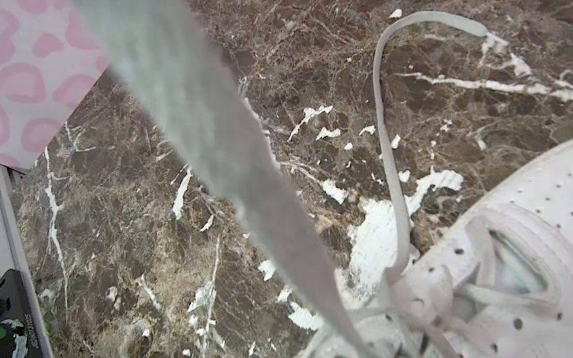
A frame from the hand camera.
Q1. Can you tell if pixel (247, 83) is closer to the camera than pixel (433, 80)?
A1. no

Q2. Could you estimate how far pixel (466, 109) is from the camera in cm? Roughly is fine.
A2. I'd estimate 27 cm.

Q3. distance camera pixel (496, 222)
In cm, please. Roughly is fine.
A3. Estimated at 17 cm.

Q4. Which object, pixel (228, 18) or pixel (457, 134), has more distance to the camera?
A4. Pixel (228, 18) lies farther out.

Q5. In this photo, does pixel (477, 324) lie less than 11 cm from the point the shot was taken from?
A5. no

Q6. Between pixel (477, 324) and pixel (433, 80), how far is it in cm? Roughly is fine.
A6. Close to 18 cm.

